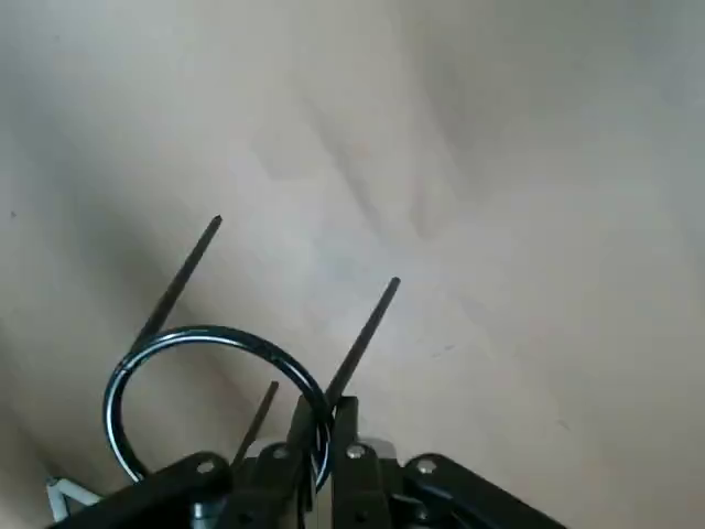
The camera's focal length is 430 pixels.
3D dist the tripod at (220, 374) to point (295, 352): 0.070 m.
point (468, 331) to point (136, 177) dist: 0.264 m.
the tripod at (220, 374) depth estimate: 0.350 m.
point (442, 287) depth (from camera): 0.298 m.
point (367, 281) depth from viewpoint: 0.305 m.
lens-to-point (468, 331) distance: 0.305 m.
